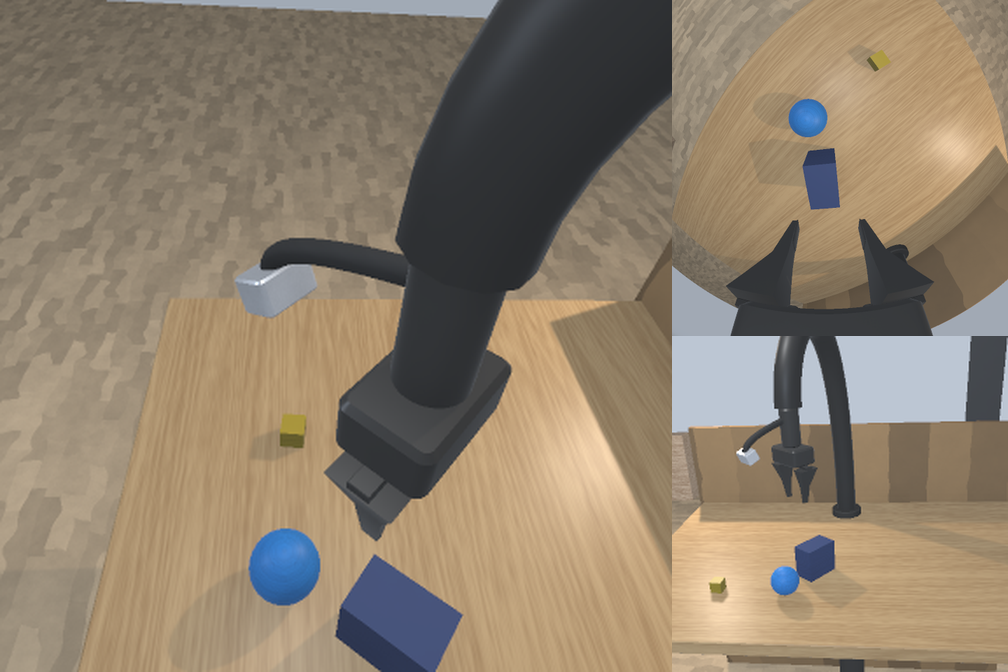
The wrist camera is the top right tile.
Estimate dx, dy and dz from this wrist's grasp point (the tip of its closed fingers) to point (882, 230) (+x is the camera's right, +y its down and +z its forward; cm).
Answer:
(12.2, 11.4, 26.8)

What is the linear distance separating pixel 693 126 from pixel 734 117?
1096 mm

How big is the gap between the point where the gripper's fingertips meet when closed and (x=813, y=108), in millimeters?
165

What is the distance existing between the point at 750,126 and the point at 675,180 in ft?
5.30

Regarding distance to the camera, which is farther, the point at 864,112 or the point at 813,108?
the point at 864,112

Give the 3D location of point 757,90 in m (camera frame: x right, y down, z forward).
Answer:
(-0.149, -0.143, 0.258)

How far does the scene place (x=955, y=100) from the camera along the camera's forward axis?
0.28 meters

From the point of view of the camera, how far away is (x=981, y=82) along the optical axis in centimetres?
26.4

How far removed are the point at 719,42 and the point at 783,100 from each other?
1.07 m

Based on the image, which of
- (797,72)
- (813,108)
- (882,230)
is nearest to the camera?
(813,108)

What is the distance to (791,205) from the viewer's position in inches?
14.16

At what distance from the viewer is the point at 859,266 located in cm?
47.3

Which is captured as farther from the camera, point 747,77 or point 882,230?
point 882,230

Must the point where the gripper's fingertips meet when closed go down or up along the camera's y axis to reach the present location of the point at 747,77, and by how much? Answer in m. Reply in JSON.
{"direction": "up", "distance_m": 0.219}

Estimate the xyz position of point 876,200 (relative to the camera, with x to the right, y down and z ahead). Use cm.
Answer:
(8.2, 7.3, 36.7)

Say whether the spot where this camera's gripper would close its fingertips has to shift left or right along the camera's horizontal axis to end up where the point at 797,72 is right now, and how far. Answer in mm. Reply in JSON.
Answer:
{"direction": "left", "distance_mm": 64}

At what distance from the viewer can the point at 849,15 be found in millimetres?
212

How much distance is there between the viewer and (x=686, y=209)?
35.6 cm

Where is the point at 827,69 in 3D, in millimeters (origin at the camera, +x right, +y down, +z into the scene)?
(-20, -172, 254)

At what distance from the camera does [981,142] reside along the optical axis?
32.5 centimetres

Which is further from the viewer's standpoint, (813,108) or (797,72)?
(797,72)

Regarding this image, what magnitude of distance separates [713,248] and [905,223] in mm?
645

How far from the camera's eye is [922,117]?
29.7 centimetres

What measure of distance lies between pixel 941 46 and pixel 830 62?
23.9 cm

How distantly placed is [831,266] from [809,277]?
10.3 cm

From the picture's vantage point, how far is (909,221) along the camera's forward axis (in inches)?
15.87

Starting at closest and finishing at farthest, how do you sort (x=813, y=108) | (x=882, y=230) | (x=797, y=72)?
(x=813, y=108) < (x=797, y=72) < (x=882, y=230)
